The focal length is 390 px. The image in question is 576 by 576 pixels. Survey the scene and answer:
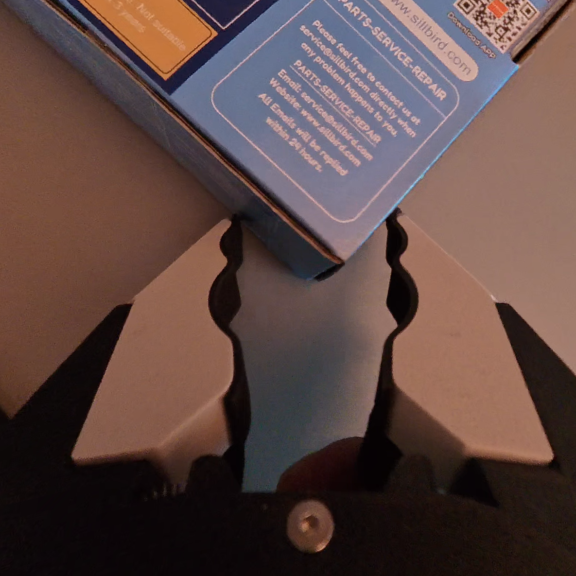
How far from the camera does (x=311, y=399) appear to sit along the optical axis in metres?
0.158

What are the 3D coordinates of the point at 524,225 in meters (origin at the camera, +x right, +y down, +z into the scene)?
(0.110, -0.029, 0.170)

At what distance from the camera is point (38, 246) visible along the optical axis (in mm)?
154

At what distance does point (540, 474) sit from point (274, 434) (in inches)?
4.31

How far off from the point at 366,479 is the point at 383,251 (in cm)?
8.9

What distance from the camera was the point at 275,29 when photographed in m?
0.115

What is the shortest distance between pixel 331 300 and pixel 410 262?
0.200 feet

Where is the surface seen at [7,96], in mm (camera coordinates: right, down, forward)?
(-109, -76, 156)

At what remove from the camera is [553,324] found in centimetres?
16.8

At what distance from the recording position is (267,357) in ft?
0.520

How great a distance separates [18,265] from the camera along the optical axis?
0.153 metres

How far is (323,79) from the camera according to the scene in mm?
115

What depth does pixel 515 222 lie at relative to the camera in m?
0.170

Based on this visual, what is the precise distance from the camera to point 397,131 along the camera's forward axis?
11.6 centimetres

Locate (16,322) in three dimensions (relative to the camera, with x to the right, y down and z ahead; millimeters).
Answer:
(-97, 11, 152)
